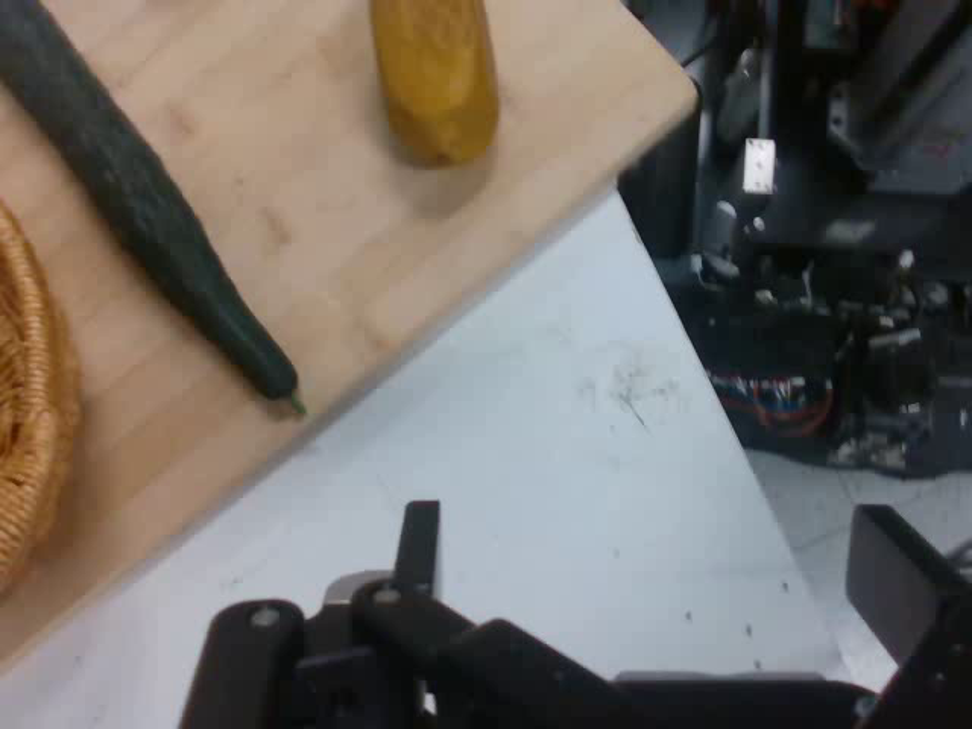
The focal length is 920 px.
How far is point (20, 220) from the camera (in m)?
0.443
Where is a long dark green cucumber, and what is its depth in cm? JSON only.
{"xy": [145, 205], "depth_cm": 40.2}
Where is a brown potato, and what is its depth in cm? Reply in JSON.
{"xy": [436, 78], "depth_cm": 37.7}
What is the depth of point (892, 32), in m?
0.637
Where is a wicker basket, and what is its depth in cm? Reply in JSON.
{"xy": [31, 427], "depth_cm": 34.4}
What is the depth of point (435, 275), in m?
0.422
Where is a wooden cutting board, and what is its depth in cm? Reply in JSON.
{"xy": [290, 137], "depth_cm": 43.6}
